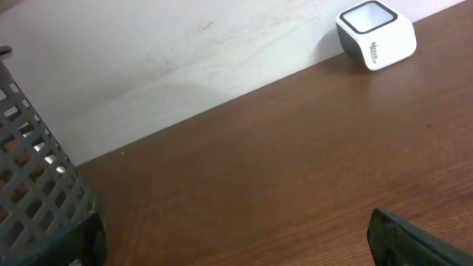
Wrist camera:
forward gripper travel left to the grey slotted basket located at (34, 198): 17.5 cm.
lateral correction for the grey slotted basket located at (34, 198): Left.
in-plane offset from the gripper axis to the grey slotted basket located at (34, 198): Left: 24.1 cm, down: 13.8 cm.
